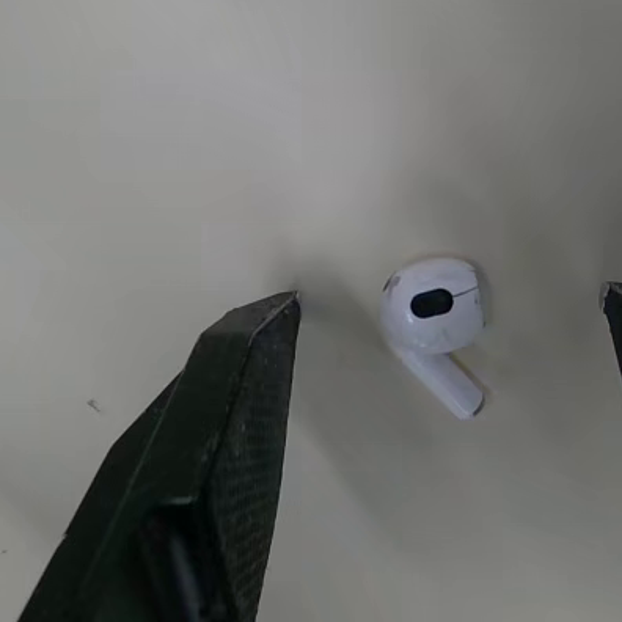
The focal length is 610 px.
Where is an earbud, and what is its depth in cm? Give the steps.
Pixel: (431, 300)
Endpoints: (387, 338), (475, 338)
Span in the image = 475 - 387 = 88 px
Real span ≈ 1.5 cm
Distance = focal length * real span / span in the image = 610 * 1.5 / 88 = 10.4 cm
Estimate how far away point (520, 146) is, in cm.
9.5
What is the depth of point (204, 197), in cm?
9.8
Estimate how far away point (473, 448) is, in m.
0.112
